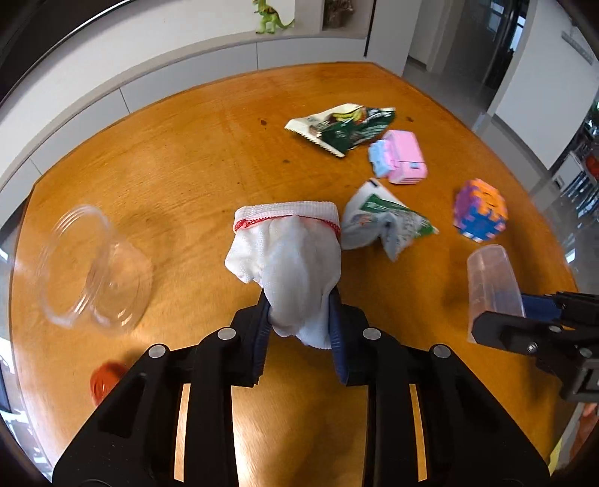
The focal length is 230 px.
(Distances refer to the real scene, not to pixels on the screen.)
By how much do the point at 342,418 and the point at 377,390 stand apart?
0.269 ft

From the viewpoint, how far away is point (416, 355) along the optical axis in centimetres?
7.0

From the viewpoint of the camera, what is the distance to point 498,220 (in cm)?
13.6

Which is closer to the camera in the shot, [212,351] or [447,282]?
[212,351]

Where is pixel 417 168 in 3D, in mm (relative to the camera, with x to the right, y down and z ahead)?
(95, -58, 165)

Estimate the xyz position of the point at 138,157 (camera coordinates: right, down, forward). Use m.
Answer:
(-0.181, -0.092, 0.199)

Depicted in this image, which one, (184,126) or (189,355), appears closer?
(189,355)

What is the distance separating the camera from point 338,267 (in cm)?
11.6

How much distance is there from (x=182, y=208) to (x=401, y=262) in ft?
0.571

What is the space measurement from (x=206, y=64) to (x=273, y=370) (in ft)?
3.465

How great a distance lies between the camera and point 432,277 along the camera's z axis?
0.496 ft

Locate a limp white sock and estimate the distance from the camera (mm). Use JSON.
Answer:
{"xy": [288, 259], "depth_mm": 109}

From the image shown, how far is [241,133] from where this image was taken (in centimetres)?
21.6

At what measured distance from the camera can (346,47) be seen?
87.8 cm

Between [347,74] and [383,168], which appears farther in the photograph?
[347,74]

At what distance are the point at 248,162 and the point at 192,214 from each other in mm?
68

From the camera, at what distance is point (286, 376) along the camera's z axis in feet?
0.385

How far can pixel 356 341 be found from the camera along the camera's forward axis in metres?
0.077
